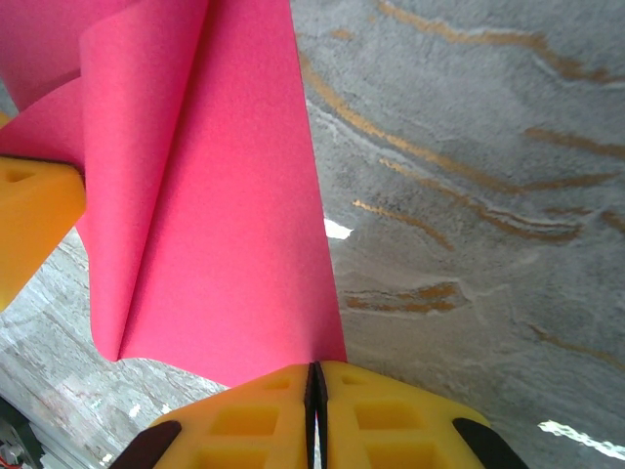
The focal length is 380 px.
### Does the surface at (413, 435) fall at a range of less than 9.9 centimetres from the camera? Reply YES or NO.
YES

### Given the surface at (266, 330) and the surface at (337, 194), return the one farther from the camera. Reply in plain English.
Looks like the surface at (266, 330).

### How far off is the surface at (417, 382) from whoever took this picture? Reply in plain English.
About 7.9 centimetres from the camera.

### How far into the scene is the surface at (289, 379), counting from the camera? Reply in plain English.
It's roughly 7.9 centimetres from the lens.

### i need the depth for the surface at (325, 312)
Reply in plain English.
8.4 centimetres, roughly.

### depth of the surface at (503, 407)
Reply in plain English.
It's roughly 7.1 centimetres from the lens.

